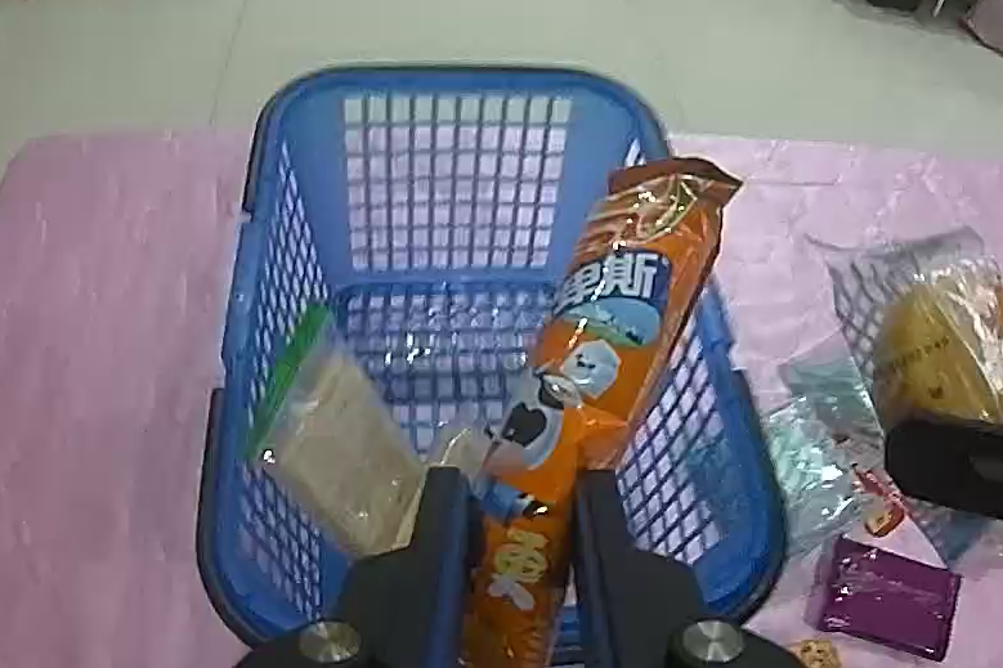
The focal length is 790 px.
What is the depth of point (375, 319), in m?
0.416
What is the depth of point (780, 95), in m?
1.351
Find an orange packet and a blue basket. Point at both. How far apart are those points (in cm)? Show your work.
Orange packet: pixel (641, 264), depth ≈ 13.3 cm
Blue basket: pixel (426, 201), depth ≈ 40.3 cm
Offset in the image plane ≈ 7.7 cm
Depth offset = 40.3 - 13.3 = 27.0 cm
Straight-line distance = √(offset in the image plane² + depth offset²) = √(7.7² + 27.0²) = 28.1 cm
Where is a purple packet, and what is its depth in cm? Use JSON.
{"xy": [877, 596], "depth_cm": 33.4}
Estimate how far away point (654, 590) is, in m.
0.089
